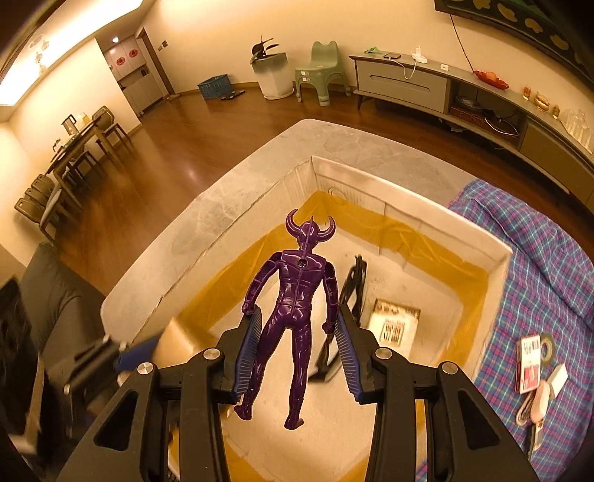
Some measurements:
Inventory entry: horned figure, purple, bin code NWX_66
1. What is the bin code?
The bin code is NWX_66.
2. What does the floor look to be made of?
Dark, polished wood
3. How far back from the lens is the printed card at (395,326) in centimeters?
20.9cm.
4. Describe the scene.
A gripper holds a purple horned figure over an open white box lined with brownish-yellow tape, which sits on a stone-look table. Behind it is a room with a wooden floor, a long grey cabinet, a small green chair and a dining area. A plaid cloth with a few small items on it lies to the right.
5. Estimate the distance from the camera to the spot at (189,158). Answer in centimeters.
155.8cm.
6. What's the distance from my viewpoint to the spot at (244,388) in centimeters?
7.1cm.
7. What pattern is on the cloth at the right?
It has a plaid pattern, mostly blue with red and lighter lines.
